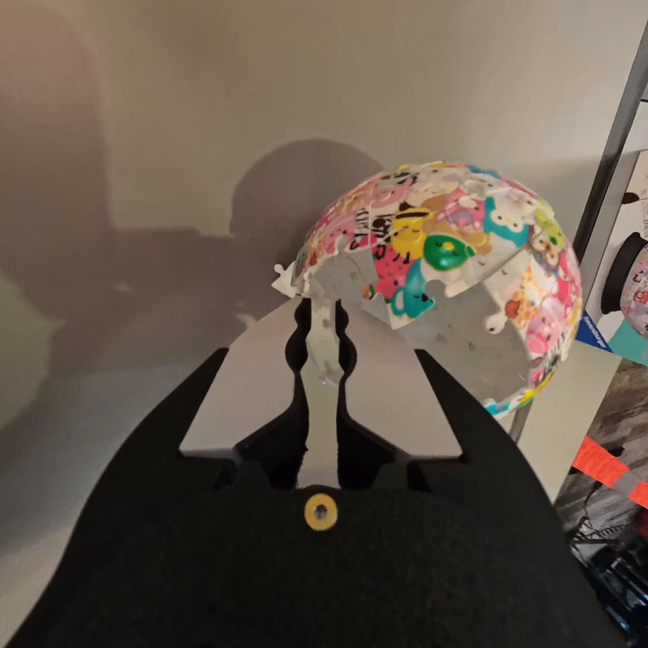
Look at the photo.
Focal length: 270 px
So how much further back is the spot at <505, 190> than the spot at <362, 428>, then?
[A] 4.3 centimetres
[B] 1.1 centimetres
[C] 0.5 centimetres
[D] 2.1 centimetres
[D]
Give me the range from the camera to the spot at <1, 605>.
[A] 20.9 centimetres
[B] 42.5 centimetres
[A]
How much distance separates the camera from the spot at <51, 263>?
[A] 14.5 centimetres
[B] 24.0 centimetres
[C] 8.8 centimetres
[A]
